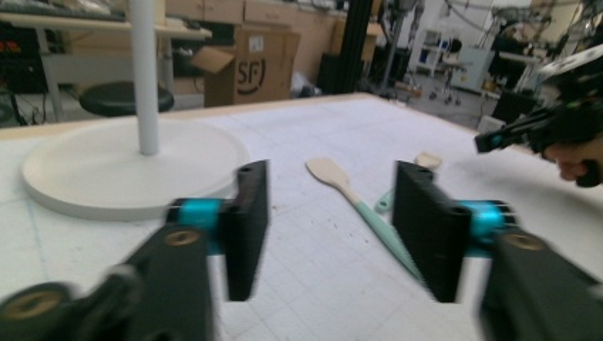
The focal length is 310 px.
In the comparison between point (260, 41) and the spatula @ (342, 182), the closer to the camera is the spatula @ (342, 182).
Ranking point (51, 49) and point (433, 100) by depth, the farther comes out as point (433, 100).
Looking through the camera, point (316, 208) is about 29.8 cm away.
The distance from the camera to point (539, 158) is 53.2 cm.
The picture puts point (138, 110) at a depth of 30.0 cm.
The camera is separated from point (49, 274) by 19.1 cm.
